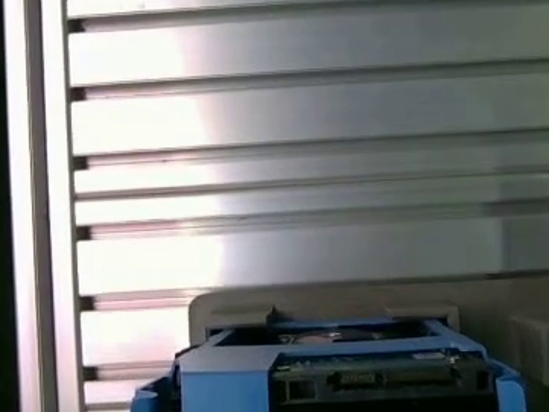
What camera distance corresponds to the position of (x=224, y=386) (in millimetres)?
176

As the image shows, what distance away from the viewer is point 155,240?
344 mm

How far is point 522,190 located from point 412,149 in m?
0.065

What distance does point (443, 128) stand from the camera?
1.090 feet

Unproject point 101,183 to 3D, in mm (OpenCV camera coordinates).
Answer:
(-98, -13, 350)

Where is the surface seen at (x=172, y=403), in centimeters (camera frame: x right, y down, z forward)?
(-3.1, 6.1, 18.6)

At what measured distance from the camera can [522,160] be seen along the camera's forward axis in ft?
1.072

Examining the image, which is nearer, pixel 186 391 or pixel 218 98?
pixel 186 391

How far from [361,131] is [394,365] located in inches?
7.14

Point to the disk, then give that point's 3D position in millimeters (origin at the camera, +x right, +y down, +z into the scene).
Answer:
(330, 388), at (17, 55, 178)

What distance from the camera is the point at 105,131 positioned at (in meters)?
0.351

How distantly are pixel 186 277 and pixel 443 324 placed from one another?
143mm

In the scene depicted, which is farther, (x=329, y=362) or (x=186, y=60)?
(x=186, y=60)

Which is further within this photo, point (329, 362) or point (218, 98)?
point (218, 98)

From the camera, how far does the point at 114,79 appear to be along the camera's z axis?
352 millimetres

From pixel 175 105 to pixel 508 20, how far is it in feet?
0.637

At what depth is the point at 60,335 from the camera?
34.4 centimetres

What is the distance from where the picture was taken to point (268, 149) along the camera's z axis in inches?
13.44
